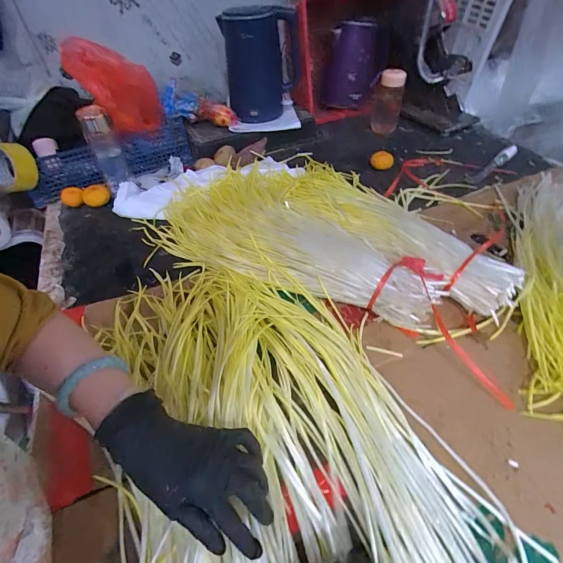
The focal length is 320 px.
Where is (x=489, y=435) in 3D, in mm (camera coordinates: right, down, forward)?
(249, 185, 387)

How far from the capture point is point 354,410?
1.329 ft

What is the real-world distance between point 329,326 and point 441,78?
2.752 feet

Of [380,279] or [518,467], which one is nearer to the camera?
[518,467]

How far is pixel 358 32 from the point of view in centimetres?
92.7

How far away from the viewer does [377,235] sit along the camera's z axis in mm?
553

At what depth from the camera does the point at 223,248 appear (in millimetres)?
584

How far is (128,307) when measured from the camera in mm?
545

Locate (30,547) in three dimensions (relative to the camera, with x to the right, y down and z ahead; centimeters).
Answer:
(-18.1, 19.2, 23.2)

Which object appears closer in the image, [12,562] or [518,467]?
[12,562]

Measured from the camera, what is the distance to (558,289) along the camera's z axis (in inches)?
18.84

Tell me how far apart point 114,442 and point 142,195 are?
0.579m

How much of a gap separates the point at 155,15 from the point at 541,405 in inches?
46.71

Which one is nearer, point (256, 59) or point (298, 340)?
point (298, 340)

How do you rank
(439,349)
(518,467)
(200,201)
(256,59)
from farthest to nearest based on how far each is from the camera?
(256,59)
(200,201)
(439,349)
(518,467)

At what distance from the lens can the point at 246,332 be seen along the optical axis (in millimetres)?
456

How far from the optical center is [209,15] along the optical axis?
88.9 centimetres

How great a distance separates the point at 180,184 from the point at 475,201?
66.6 centimetres

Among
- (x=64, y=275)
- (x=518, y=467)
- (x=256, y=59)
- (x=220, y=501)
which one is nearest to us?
(x=220, y=501)

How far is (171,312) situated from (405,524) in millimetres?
406

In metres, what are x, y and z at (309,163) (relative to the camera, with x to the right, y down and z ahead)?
(0.075, -0.309, 0.847)

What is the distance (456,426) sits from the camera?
399 millimetres

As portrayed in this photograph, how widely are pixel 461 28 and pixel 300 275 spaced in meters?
0.892
